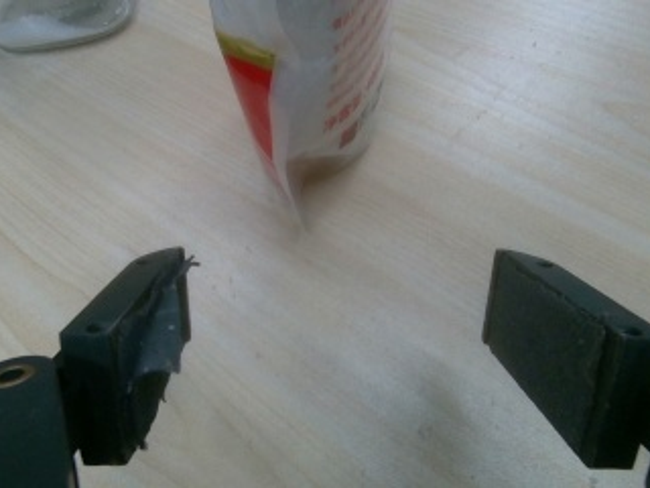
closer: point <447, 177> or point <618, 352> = point <618, 352>
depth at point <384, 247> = 153mm
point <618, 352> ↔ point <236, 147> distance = 145mm
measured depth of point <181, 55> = 204mm
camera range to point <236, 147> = 176mm
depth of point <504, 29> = 212mm
